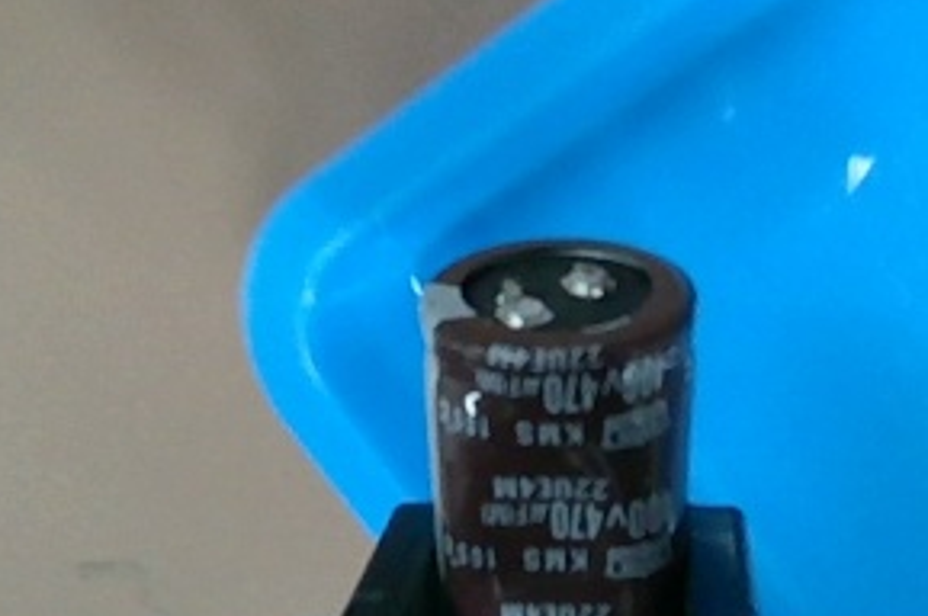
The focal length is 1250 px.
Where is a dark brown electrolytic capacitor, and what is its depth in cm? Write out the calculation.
Location: (557, 495)
Edges: (435, 529), (679, 529)
Size in the image = 679 - 435 = 244 px
True size: about 2.7 cm
Depth = focal length * true size / size in the image = 1250 * 2.7 / 244 = 13.8 cm
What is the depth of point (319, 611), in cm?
29.5
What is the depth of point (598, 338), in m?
0.125
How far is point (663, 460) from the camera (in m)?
0.133
